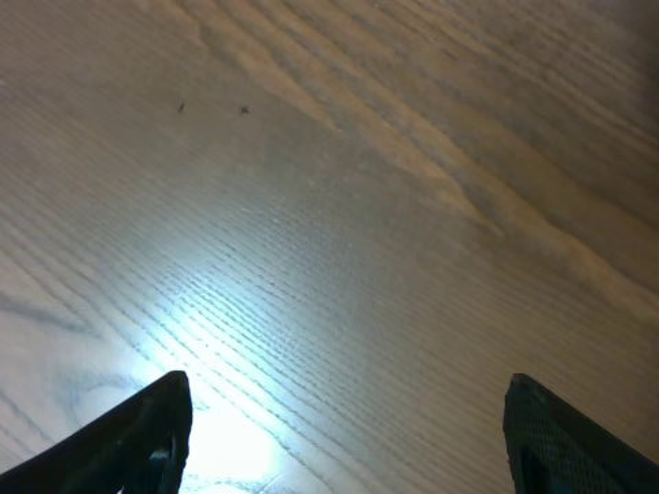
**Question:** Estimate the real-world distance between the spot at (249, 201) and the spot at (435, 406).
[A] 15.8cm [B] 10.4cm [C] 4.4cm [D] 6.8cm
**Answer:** A

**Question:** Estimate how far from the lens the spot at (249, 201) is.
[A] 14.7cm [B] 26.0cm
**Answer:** B

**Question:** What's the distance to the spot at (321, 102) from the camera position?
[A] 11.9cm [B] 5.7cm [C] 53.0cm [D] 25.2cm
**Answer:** D

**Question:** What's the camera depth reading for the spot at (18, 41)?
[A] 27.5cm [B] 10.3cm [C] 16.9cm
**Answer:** A

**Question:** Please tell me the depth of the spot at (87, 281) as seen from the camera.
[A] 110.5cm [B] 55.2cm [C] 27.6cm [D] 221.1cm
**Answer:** C

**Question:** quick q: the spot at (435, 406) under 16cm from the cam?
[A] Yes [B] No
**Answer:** B

